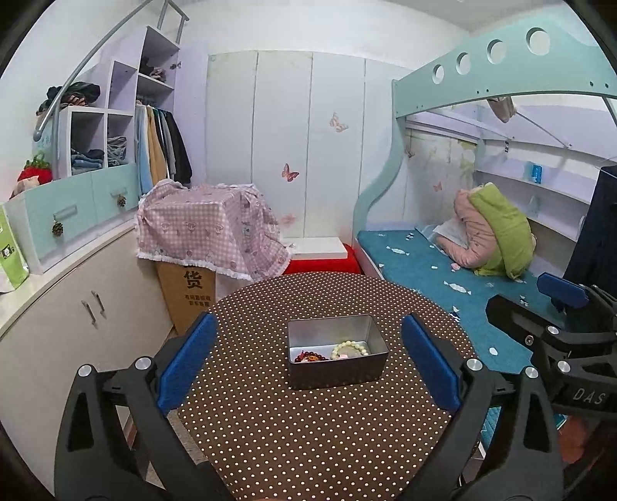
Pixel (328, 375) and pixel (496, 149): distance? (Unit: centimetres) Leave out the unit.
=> 220
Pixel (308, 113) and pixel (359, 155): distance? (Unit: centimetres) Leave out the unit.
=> 48
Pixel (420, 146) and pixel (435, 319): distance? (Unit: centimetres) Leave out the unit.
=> 164
